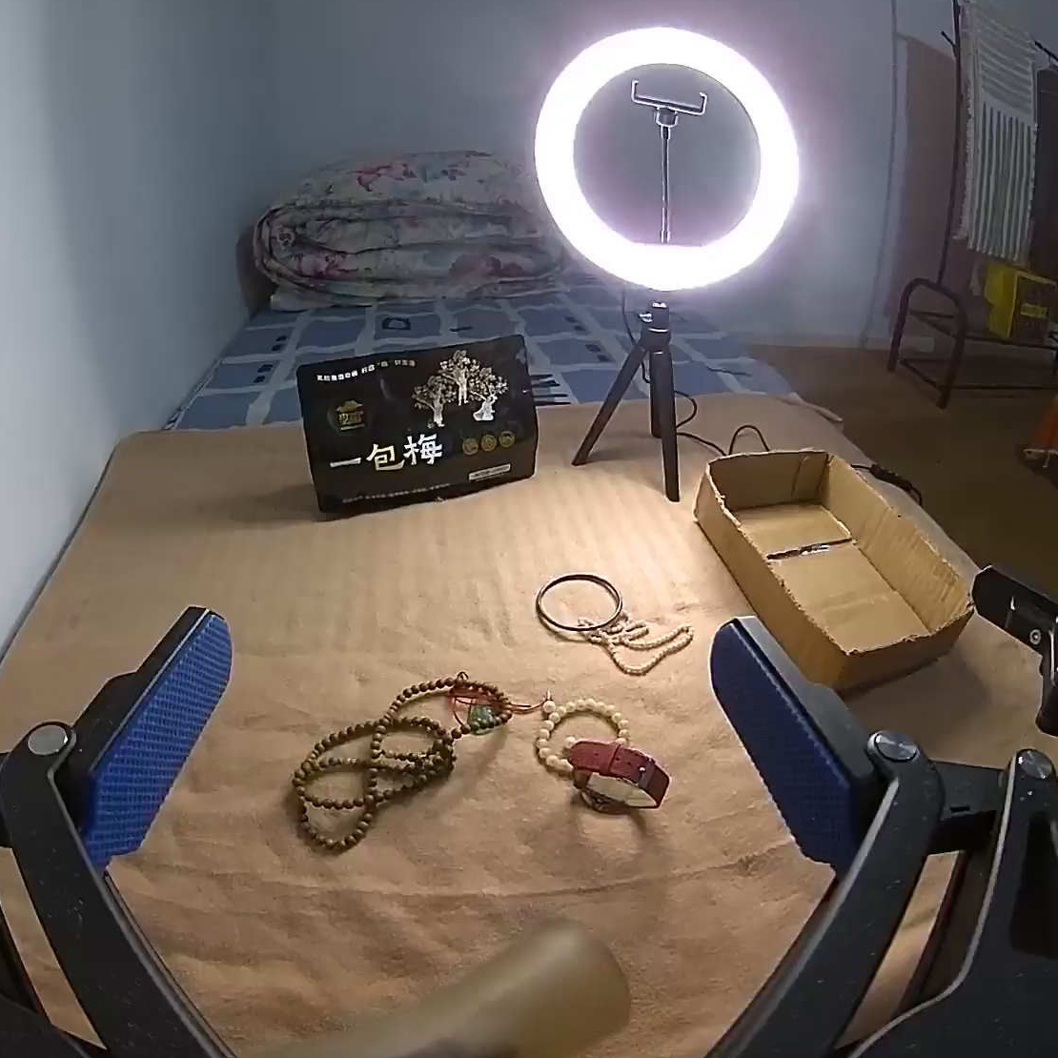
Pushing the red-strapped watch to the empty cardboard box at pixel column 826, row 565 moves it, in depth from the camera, farther
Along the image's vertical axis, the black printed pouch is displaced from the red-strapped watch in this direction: up.
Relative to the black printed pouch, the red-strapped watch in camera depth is closer.
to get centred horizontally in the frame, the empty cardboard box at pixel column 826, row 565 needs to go left.
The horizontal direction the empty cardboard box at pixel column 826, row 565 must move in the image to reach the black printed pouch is left.
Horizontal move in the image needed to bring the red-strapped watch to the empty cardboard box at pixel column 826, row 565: right.
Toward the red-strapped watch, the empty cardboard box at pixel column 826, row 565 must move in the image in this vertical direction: down.
